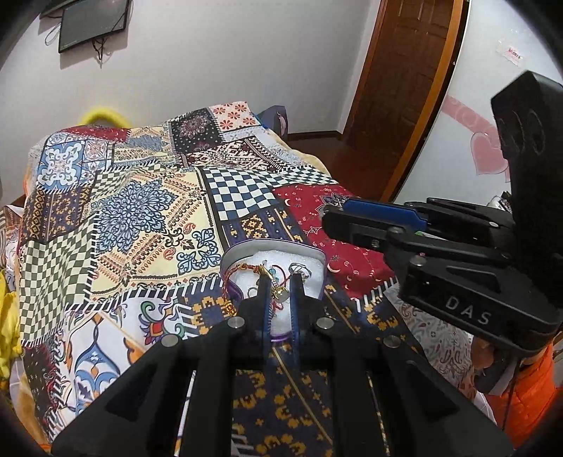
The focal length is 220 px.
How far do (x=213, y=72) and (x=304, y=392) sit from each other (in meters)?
1.463

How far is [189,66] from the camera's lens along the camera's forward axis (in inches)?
35.78

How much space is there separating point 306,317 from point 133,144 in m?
0.621

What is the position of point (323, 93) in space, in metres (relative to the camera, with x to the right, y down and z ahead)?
(0.363, -1.172, 1.617)

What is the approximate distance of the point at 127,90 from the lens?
2.562 ft

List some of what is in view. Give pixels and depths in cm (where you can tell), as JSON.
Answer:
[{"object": "purple-rimmed jewelry box", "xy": [310, 251], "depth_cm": 20.9}, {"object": "ring", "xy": [299, 269]}, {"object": "patchwork bedspread", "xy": [140, 218], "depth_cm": 22.8}, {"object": "wooden door", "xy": [397, 81], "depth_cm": 128.3}, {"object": "red cord bracelet", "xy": [243, 266]}]

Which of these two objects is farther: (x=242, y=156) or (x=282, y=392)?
(x=242, y=156)

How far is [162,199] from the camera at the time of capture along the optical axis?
0.256 m

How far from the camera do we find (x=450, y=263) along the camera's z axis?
6.3cm

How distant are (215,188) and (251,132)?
0.372m

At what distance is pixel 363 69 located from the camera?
1.494 meters

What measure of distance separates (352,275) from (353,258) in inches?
0.92

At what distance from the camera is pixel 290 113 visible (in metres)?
1.598

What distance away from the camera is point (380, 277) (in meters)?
0.220

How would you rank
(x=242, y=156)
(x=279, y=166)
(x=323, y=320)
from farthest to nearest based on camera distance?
(x=242, y=156), (x=279, y=166), (x=323, y=320)

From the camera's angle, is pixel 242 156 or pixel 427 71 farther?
pixel 427 71

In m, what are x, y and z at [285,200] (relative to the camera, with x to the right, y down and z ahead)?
(0.004, -0.036, 0.298)

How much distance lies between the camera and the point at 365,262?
236 mm
